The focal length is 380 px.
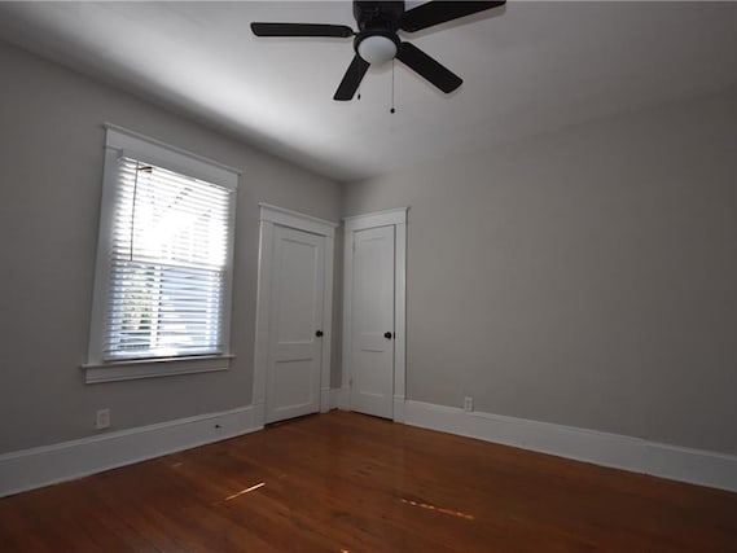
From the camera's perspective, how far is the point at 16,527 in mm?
2048

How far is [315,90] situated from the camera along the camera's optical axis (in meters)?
2.93

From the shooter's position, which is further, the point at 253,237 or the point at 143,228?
the point at 253,237

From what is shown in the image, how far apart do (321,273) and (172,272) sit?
1.81 metres

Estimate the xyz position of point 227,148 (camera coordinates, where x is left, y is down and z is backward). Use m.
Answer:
(1.37, -1.25, -3.75)

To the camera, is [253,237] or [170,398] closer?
[170,398]

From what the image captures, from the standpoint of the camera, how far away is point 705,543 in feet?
6.60

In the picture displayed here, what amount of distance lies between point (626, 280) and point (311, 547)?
116 inches

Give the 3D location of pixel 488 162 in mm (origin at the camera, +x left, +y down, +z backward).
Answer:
(-1223, -1155, -3878)

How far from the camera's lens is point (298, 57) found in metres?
2.56

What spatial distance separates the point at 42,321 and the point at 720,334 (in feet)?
15.4

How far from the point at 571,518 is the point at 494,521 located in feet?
1.53

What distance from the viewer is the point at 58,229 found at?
2670mm

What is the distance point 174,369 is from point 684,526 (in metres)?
3.64

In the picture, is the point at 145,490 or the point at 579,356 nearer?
the point at 145,490

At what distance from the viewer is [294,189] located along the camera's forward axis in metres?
4.41

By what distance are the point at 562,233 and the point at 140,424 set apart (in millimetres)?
3841

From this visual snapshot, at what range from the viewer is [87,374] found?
8.95 feet

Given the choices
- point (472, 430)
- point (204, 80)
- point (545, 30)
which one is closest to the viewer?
point (545, 30)

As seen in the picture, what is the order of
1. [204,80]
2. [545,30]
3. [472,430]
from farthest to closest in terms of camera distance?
[472,430] → [204,80] → [545,30]

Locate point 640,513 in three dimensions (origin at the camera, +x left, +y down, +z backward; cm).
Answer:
(-164, 143, -229)

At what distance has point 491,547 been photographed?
1.94 m

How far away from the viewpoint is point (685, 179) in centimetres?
291
